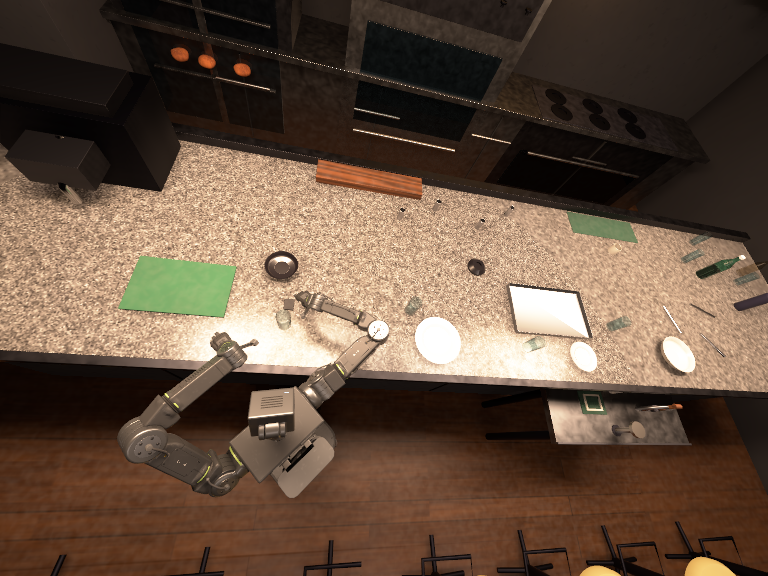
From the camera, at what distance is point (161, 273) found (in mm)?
1492

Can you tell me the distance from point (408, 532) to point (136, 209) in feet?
8.66

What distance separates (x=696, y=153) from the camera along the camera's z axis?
3.37 metres

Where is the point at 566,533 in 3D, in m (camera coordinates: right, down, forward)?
(1.415, 1.903, 2.397)

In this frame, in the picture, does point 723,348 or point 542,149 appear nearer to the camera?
point 723,348

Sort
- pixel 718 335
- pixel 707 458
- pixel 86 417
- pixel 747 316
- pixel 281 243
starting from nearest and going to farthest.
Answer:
pixel 281 243
pixel 86 417
pixel 718 335
pixel 747 316
pixel 707 458

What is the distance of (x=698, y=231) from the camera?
8.639ft

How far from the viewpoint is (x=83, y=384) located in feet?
6.94

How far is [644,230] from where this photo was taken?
2.53 metres

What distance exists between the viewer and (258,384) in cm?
236.2

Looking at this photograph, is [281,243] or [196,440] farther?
[196,440]

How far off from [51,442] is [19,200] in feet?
4.94

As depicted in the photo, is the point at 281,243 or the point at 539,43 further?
the point at 539,43

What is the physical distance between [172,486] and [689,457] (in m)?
4.37

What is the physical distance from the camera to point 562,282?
207.4 cm

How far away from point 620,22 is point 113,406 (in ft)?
17.36

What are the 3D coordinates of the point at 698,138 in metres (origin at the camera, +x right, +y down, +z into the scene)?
(3.884, -1.846, 3.819)

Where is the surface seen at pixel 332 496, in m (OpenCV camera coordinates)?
(-0.360, 1.457, 2.161)

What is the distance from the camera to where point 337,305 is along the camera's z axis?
130.0 cm

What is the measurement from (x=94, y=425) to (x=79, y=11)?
2.76 metres

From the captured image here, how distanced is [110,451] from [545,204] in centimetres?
345.6

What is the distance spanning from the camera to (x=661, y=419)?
2043 mm

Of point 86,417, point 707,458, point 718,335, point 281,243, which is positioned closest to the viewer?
point 281,243
